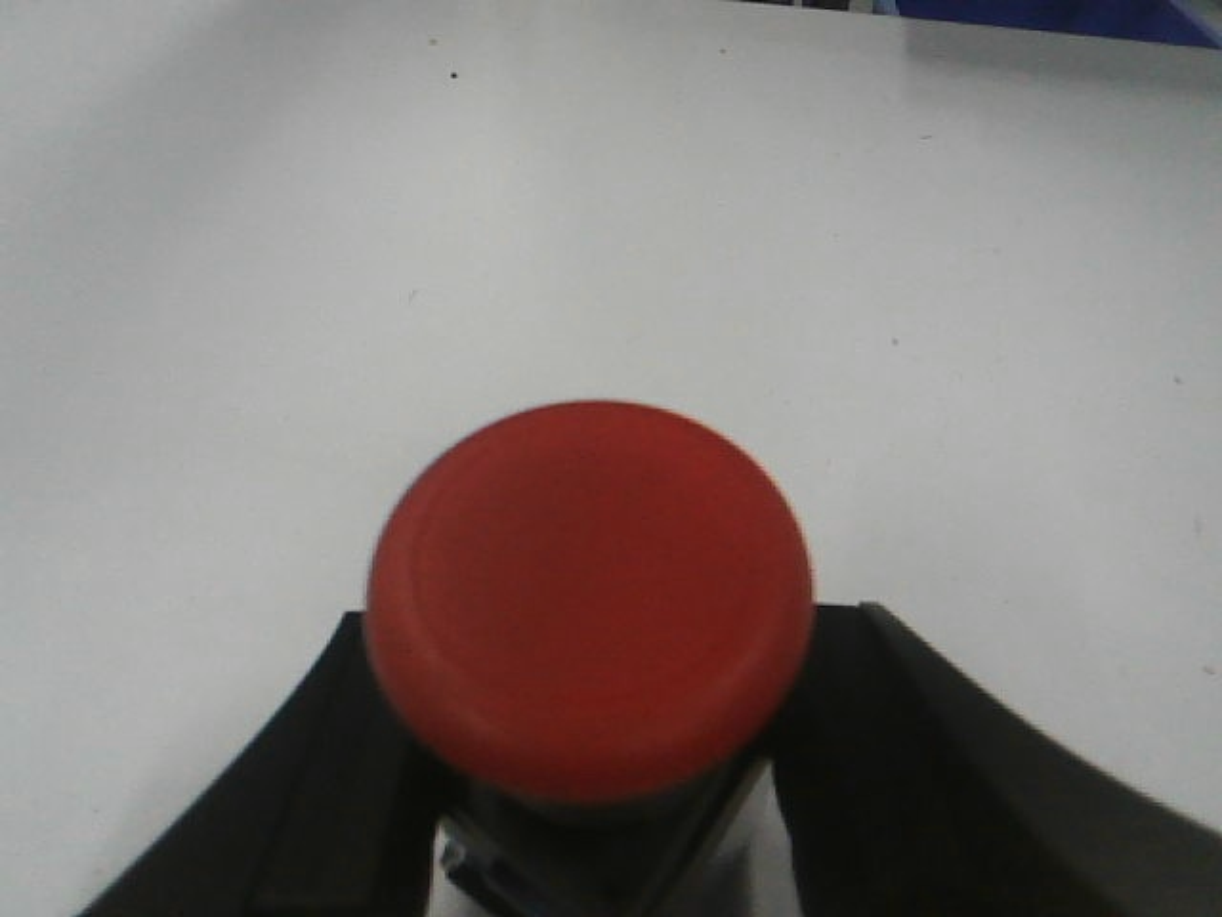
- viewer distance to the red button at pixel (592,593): 8.0 centimeters.
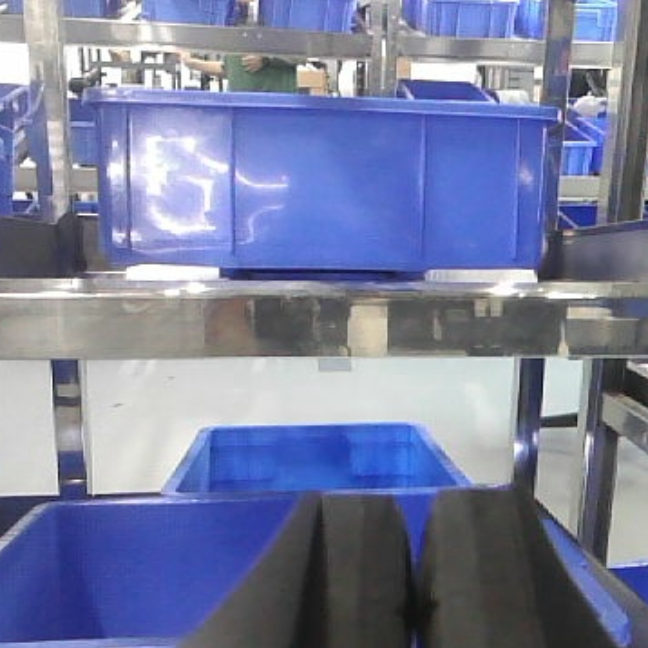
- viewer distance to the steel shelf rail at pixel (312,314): 49.5 centimeters.
